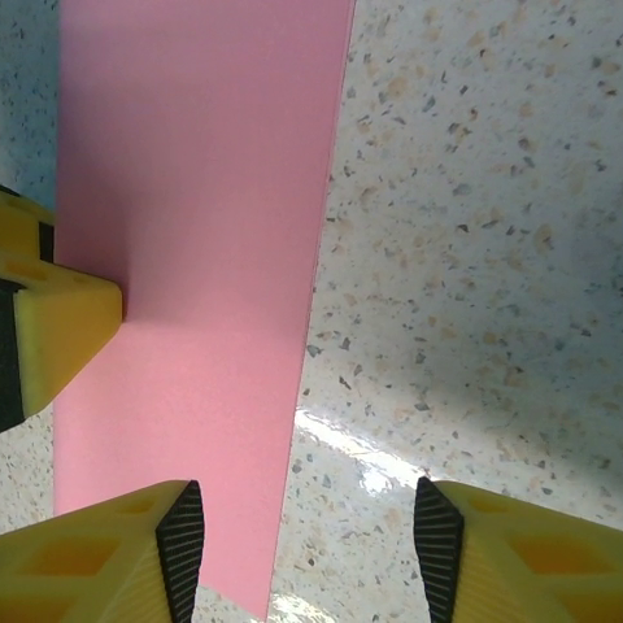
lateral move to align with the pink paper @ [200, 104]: Left: 3 cm.
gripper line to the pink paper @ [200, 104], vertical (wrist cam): Up: 6 cm.
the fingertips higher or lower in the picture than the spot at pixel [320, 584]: Higher.
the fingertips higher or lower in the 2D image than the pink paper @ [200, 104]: Lower.
